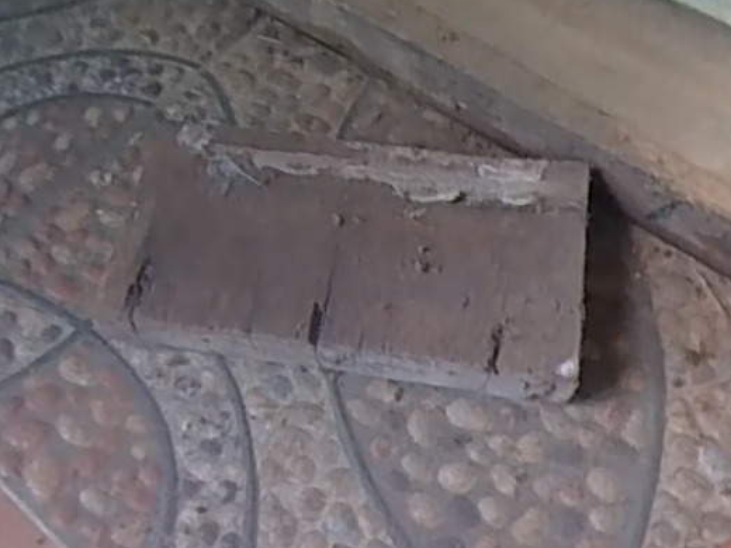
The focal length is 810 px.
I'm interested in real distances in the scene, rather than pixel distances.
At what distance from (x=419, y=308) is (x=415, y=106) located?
5.59 inches

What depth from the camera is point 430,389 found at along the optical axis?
354 millimetres

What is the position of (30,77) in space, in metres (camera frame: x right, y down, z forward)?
(-0.194, -0.114, 0.465)

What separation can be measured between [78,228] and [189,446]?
0.443 ft

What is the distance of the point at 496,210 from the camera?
14.16 inches

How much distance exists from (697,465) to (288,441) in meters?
0.169

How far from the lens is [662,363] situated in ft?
1.159

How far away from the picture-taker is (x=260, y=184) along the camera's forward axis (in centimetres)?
37.8

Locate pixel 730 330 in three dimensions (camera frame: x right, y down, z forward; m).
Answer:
(0.162, 0.025, 0.360)

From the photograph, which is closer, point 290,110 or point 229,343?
point 229,343

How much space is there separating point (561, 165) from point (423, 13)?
0.351ft

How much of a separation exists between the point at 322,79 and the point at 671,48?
18.2 cm

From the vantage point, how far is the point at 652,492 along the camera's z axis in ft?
1.072

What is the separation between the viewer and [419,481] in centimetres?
33.4

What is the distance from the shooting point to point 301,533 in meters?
0.325

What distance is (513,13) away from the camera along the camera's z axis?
0.399 m

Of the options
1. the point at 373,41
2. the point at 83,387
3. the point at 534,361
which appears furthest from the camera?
the point at 373,41

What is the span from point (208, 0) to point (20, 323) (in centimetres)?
22.8

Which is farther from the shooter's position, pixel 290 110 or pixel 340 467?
pixel 290 110

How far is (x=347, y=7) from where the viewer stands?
0.414 meters

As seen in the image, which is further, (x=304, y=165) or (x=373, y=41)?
(x=373, y=41)

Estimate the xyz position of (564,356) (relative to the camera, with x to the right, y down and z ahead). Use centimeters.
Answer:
(7.9, 3.3, 32.2)

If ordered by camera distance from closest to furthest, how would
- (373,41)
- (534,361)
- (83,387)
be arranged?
(534,361) → (83,387) → (373,41)
